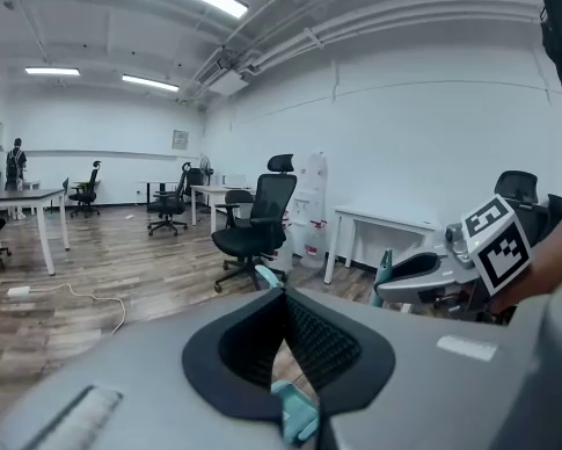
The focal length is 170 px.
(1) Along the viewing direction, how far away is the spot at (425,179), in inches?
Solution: 55 in.
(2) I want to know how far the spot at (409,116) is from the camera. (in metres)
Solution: 1.35 m.
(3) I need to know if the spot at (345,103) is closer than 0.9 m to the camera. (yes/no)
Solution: No.
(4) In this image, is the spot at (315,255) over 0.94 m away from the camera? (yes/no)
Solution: Yes.
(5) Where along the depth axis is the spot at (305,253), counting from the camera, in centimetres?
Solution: 199 cm.
